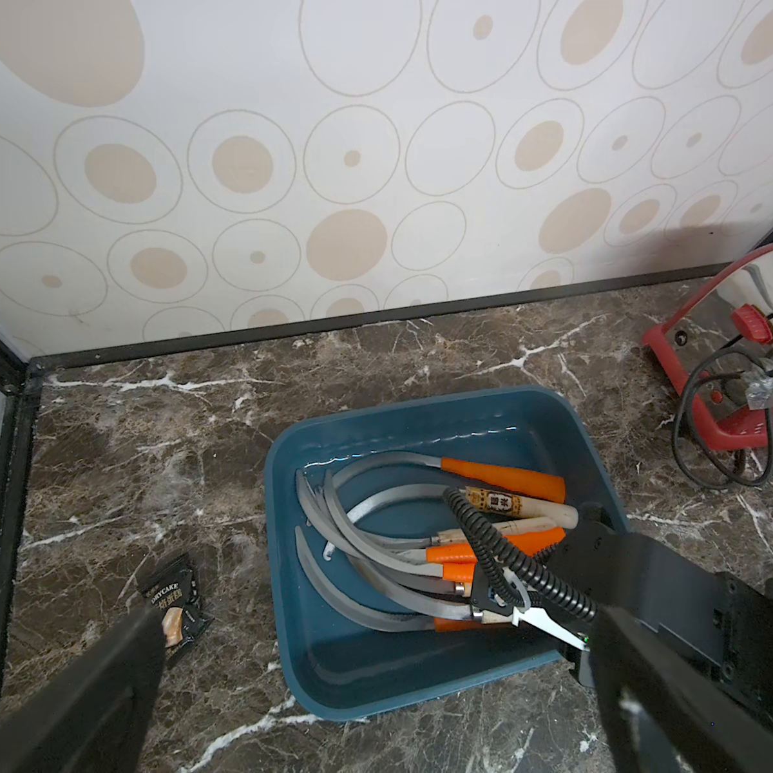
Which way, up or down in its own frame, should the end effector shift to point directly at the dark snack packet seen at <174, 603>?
down
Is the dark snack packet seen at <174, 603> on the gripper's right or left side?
left
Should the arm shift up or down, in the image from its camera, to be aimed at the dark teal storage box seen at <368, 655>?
down
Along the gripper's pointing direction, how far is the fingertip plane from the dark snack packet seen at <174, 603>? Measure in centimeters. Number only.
21.1
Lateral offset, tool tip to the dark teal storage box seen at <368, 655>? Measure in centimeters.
0.9 to the left
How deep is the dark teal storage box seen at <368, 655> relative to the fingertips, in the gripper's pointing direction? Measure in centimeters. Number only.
19.7
